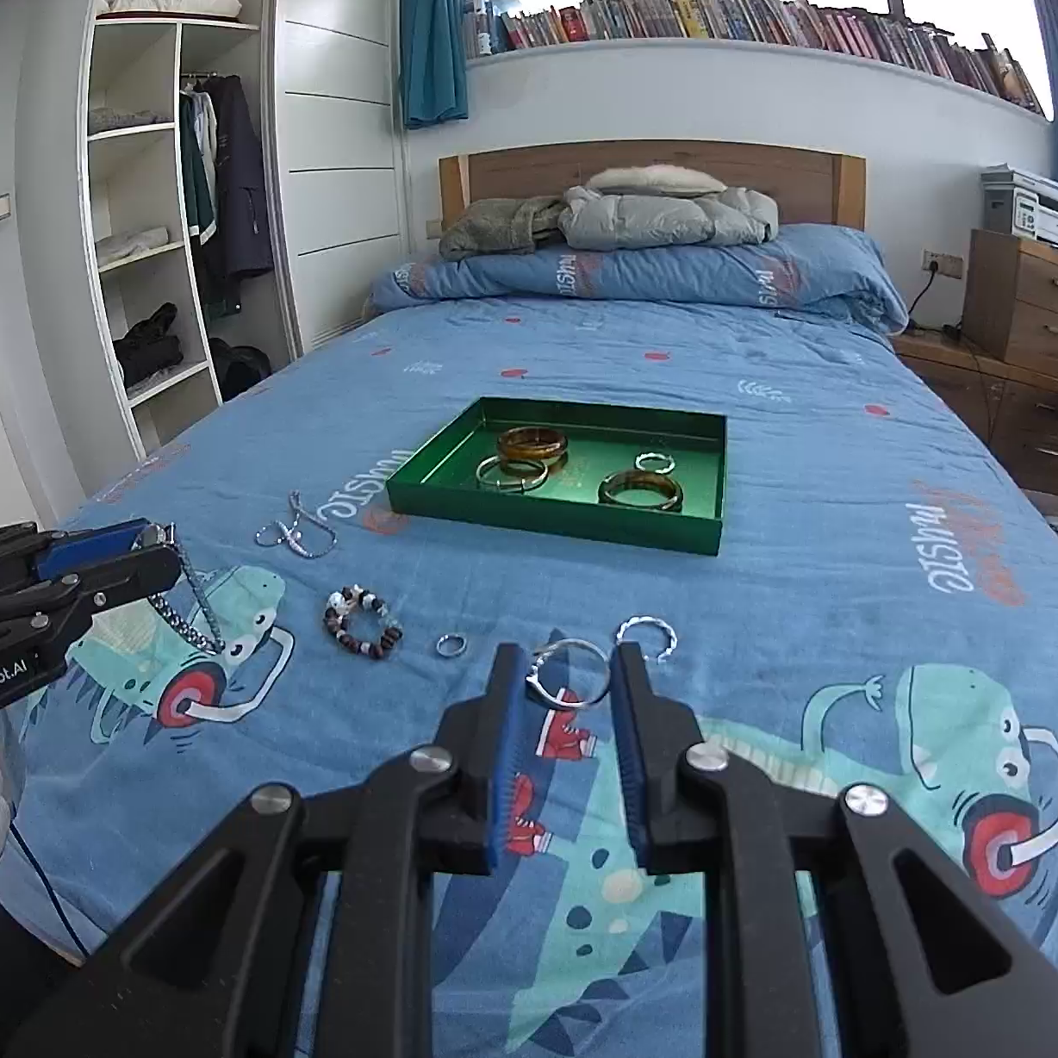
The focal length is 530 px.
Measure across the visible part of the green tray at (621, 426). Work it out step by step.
Actual size ≈ 30.7 cm
Edges: (425, 446), (724, 486)
Size in pixels = √((724 - 425)² + (486 - 446)²) = 302 px
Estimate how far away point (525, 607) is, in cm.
36.5
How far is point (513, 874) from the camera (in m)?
0.213
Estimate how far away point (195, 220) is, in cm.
104.6
